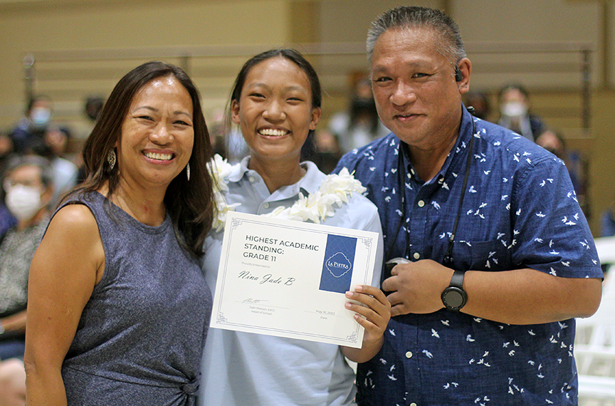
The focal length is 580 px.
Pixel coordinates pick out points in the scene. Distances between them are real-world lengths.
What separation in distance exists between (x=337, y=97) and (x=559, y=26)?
3.12m

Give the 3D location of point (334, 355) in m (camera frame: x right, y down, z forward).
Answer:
(0.08, 0.45, 1.70)

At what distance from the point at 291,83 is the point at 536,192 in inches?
30.9

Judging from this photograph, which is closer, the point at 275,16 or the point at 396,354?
the point at 396,354

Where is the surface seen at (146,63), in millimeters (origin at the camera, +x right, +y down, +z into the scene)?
(-452, -394, 1625)

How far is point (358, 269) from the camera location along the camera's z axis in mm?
1561

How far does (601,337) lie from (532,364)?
164 cm

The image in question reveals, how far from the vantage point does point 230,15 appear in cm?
829

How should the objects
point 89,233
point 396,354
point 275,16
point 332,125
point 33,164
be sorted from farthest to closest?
1. point 275,16
2. point 332,125
3. point 33,164
4. point 396,354
5. point 89,233

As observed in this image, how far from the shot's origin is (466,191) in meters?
1.73

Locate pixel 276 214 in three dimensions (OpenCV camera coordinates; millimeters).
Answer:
(-93, 35, 1733)

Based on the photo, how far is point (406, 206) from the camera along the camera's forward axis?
5.94ft

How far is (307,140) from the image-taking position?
6.77 ft

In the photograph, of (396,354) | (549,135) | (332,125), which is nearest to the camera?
(396,354)

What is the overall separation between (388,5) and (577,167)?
354cm

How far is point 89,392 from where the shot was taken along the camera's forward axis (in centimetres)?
145

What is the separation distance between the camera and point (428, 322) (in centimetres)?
171

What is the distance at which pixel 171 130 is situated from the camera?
5.22 feet

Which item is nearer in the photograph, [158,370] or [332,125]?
[158,370]

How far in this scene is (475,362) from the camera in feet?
5.49

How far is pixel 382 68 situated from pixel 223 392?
3.46 ft

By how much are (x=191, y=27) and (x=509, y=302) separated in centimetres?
769

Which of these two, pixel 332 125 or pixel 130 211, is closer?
pixel 130 211
